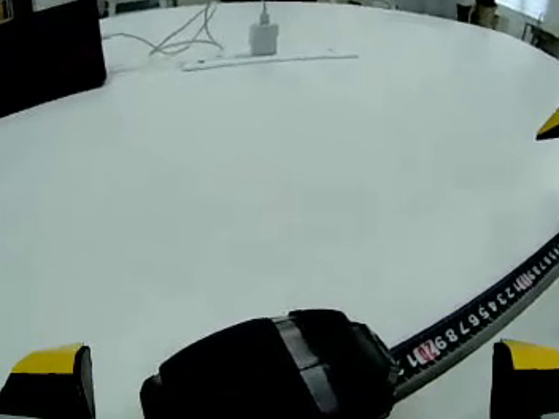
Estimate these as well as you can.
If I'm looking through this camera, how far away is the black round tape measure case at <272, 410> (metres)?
About 0.07 metres
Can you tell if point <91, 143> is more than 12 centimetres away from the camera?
Yes
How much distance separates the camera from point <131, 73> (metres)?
About 0.43 metres
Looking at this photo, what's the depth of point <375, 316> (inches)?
About 7 inches
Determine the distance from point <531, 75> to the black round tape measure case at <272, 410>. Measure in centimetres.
About 98 centimetres
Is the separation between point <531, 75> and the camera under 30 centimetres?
No
